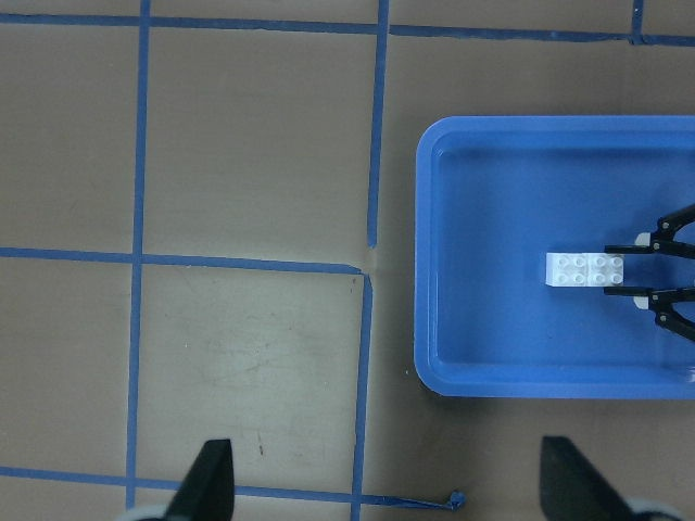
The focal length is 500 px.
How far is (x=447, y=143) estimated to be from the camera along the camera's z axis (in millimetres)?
489

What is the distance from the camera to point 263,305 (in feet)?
1.708

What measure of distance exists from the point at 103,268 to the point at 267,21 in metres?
0.304

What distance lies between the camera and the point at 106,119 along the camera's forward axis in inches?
20.37

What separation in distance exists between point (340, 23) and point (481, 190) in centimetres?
21.8

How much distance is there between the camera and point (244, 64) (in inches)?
19.97

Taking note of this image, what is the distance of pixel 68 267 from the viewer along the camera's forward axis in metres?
0.528

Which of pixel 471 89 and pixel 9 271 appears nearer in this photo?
pixel 471 89

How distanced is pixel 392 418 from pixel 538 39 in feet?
1.332

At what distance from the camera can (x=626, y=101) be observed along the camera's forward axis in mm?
492

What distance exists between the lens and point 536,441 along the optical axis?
51.5 centimetres

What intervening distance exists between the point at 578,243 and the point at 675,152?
0.419ft

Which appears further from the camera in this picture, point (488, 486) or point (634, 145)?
point (488, 486)

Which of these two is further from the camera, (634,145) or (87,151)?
(87,151)

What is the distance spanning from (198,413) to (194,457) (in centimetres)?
4.8

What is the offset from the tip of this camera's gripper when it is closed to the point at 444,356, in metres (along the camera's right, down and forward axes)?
(0.084, 0.038, 0.353)

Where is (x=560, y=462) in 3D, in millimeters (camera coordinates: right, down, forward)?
(55, 52, 131)

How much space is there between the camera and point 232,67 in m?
0.508

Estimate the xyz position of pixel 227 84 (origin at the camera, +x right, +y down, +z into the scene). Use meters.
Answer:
(-0.124, -0.181, 0.509)

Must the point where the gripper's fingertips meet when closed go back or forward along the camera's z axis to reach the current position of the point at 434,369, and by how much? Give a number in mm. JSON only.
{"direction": "forward", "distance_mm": 332}

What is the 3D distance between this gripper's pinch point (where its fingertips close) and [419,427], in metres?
0.382

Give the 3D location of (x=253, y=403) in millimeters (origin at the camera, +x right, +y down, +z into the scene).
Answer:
(-101, 147, 527)

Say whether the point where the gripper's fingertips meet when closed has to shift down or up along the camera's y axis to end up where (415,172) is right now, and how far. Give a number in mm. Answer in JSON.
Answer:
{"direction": "up", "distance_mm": 149}

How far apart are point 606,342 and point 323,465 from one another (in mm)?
315

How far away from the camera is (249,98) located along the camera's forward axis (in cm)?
50.9
